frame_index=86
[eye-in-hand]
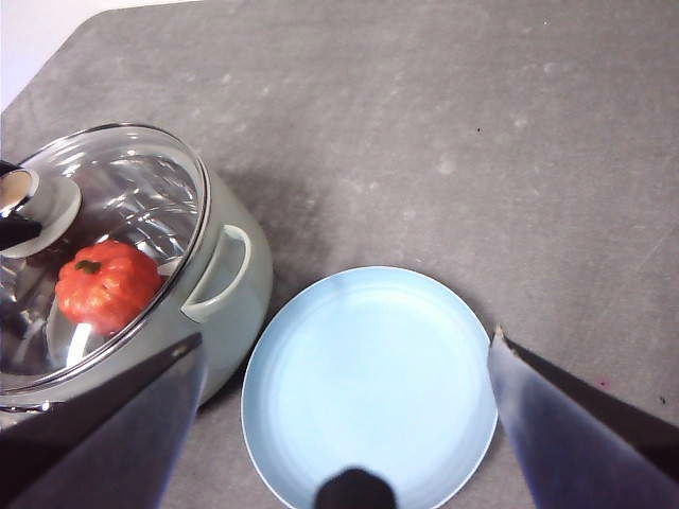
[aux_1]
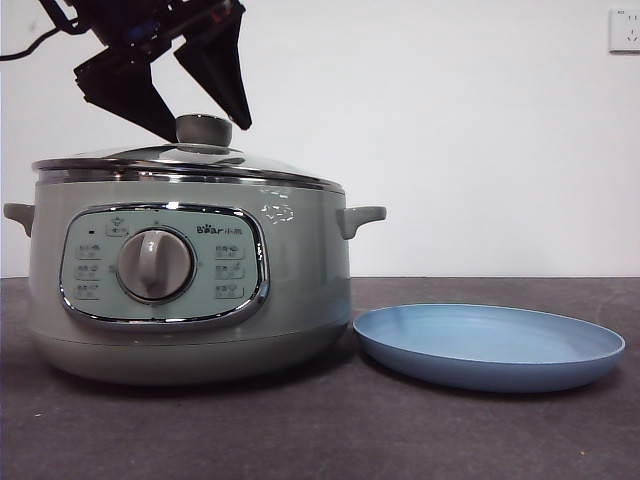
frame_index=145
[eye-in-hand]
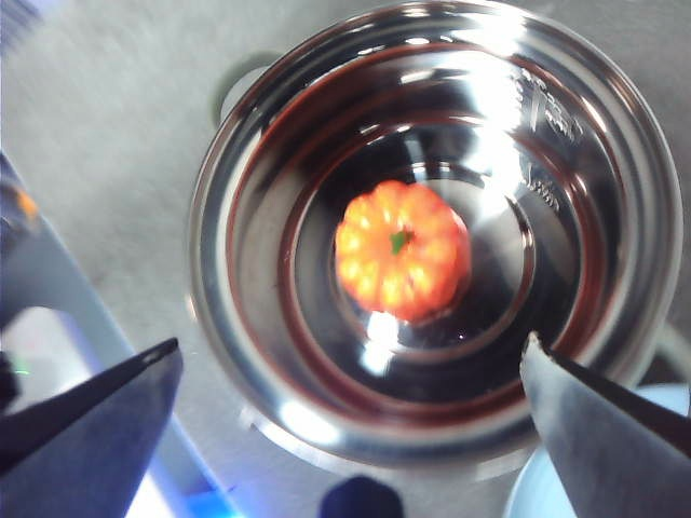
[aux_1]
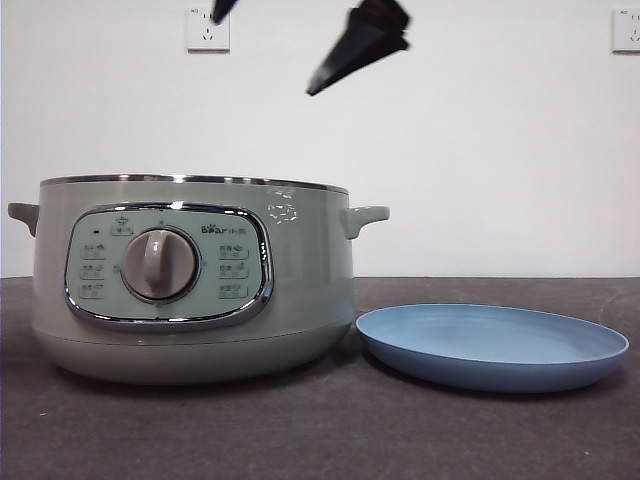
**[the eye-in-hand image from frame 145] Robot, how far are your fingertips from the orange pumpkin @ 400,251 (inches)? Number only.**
5.3

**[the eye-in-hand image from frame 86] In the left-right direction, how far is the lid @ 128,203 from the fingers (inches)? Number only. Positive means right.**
-8.1

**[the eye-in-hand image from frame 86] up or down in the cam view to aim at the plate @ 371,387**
down

